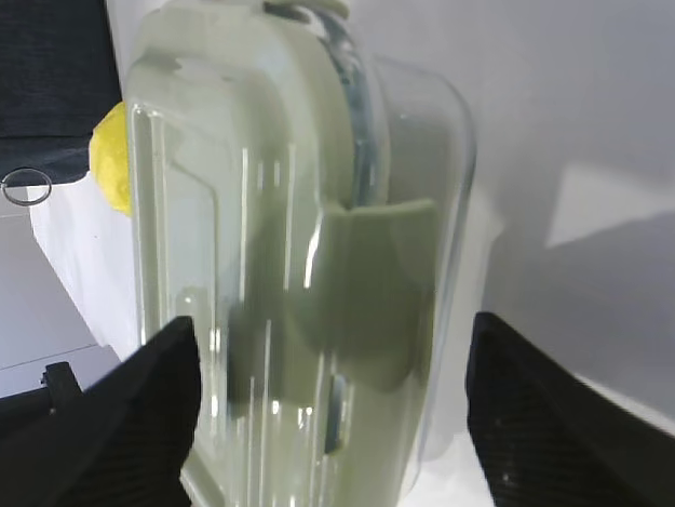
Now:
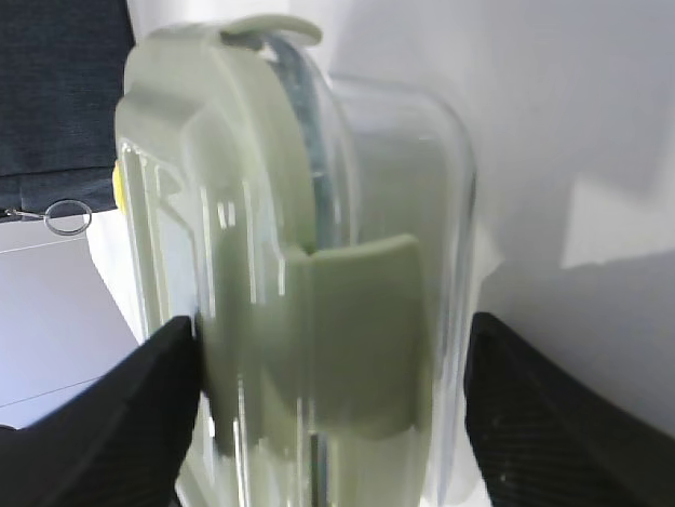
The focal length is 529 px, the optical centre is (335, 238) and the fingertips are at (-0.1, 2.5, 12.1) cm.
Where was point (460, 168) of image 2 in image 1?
[463, 146]
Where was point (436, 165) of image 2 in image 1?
[440, 146]
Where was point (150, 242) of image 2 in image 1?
[154, 207]
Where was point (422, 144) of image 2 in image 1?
[433, 122]
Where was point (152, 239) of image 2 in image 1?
[157, 204]
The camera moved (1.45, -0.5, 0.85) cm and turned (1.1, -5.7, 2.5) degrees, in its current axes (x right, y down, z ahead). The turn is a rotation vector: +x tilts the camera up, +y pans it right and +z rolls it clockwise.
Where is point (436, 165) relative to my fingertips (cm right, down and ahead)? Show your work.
Match in image 1: (440, 146)
Lens distortion: small
Corrected for the turn = (440, 146) rotated by (-1.1, 5.7, -2.5) degrees = (491, 149)
Parallax in x = 491 - 436 = 55 px
Pixels from centre = 491 - 335 = 156 px
Depth = (focal length × move right - pixels from centre × move ahead) / parallax = (529 × 1.45 - 156 × 0.85) / 55 = (767.05 - 132.6) / 55 = 634.45 / 55 = 11.5 cm
Right of the camera = (x - centre x) × depth / focal length = (436 - 335) × 11.5 / 529 = 2.2 cm
Down from the camera = (y - centre y) × depth / focal length = (165 - 238) × 11.5 / 529 = -1.6 cm
From the fingertips = (right, down, depth) - fingertips = (2.2, -1.6, 11.5) - (-0.1, 2.5, 12.1) = (2.3, -4.1, -0.6) cm
Between the fingers? no
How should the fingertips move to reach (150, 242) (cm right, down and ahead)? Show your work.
Match in image 1: (154, 207)
Lens distortion: small
Corrected for the turn = (154, 207) rotated by (-1.1, 5.7, -2.5) degrees = (210, 224)
Parallax in x = 210 - 150 = 60 px
Pixels from centre = 210 - 335 = -125 px
Depth = (focal length × move right - pixels from centre × move ahead) / parallax = (529 × 1.45 - (-125) × 0.85) / 60 = (767.05 - (-106.25)) / 60 = 873.3 / 60 = 14.6 cm
Right of the camera = (x - centre x) × depth / focal length = (150 - 335) × 14.6 / 529 = -5.1 cm
Down from the camera = (y - centre y) × depth / focal length = (242 - 238) × 14.6 / 529 = 0.1 cm
From the fingertips = (right, down, depth) - fingertips = (-5.1, 0.1, 14.6) - (-0.1, 2.5, 12.1) = (-5.0, -2.4, 2.5) cm
Between the fingers? no
